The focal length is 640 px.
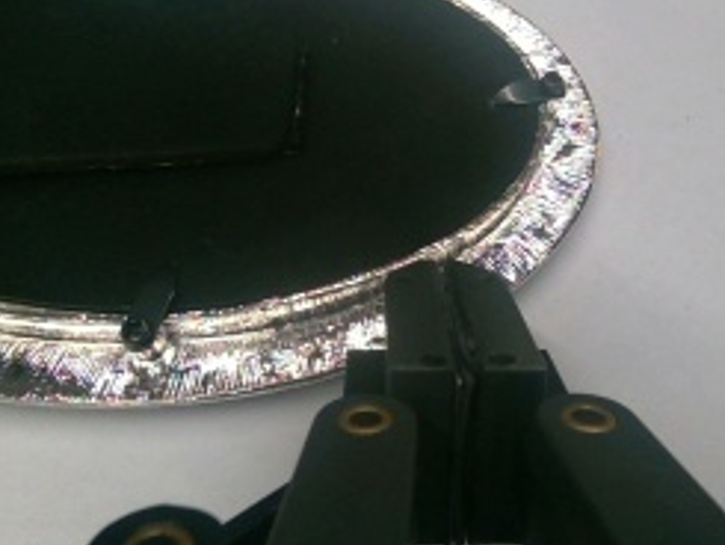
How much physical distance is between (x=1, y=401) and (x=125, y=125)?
0.172ft

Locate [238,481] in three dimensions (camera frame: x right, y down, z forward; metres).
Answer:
(-0.019, 0.033, 0.101)

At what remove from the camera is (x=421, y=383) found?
74mm

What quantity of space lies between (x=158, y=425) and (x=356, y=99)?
73 mm

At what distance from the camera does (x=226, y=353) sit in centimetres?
9.2

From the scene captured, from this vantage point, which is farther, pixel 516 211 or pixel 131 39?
pixel 131 39

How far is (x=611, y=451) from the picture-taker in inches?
2.47

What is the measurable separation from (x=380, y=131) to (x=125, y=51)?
0.060 metres

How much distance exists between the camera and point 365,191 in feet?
0.371

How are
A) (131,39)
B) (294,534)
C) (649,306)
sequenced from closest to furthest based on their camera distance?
1. (294,534)
2. (649,306)
3. (131,39)

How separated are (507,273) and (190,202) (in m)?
0.054

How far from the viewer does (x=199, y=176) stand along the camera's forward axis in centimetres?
11.4

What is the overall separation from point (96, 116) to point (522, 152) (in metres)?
0.080

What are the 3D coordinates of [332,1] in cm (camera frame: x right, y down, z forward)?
(-0.7, -6.6, 15.6)

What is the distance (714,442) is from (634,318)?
2.5 cm

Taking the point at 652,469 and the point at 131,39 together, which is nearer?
the point at 652,469

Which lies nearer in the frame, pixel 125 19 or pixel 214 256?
pixel 214 256

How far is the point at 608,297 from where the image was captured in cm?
12.0

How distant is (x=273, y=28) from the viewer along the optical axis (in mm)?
148

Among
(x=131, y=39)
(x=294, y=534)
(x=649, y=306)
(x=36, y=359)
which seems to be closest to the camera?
(x=294, y=534)

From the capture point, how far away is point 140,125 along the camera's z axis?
0.393 feet

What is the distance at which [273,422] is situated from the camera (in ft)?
0.306

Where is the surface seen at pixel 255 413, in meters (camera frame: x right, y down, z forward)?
(-0.016, 0.021, 0.094)
